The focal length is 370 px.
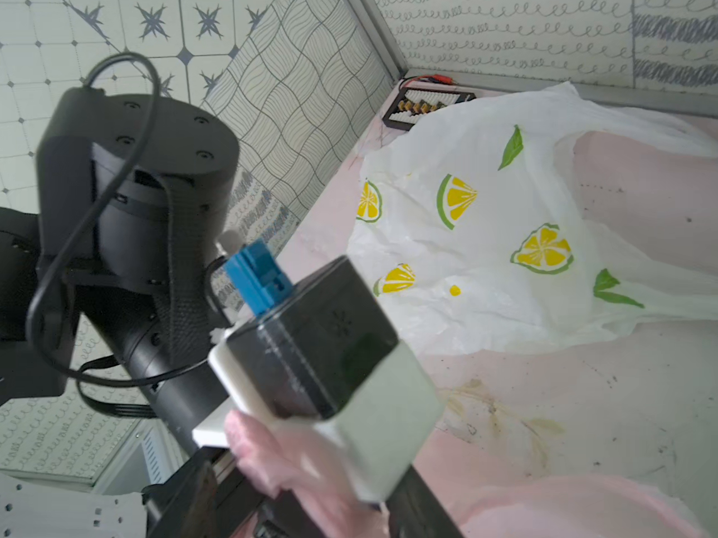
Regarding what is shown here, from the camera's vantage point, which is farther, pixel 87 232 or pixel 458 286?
pixel 458 286

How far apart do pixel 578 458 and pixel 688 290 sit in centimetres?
16.7

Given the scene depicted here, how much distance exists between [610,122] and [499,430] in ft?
1.070

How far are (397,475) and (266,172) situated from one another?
2.156ft

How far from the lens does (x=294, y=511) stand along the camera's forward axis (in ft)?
0.431

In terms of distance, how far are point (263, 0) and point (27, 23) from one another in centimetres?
32.4

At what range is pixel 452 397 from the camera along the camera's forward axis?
0.450m

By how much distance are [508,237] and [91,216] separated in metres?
0.437

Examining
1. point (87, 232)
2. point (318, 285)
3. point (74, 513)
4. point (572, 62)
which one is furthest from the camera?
point (572, 62)

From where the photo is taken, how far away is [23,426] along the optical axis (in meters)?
0.572

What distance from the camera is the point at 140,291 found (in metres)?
0.147

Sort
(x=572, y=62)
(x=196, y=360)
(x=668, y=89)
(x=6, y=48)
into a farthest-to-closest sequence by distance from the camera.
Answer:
(x=572, y=62) → (x=668, y=89) → (x=6, y=48) → (x=196, y=360)

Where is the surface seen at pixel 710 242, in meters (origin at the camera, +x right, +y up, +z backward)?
(0.314, 0.023, -0.403)

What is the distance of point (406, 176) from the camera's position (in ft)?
1.787

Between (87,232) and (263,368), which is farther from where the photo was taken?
(87,232)

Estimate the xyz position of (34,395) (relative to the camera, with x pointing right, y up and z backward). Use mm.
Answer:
(-146, -54, -146)

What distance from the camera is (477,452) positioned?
16.35 inches

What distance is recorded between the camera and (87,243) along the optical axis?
13.2cm

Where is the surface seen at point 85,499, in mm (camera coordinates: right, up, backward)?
(-288, -228, -351)

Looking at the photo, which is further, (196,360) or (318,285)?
(196,360)

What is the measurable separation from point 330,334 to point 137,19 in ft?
1.902

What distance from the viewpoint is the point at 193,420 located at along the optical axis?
0.149 m

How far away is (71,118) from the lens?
11.6 cm
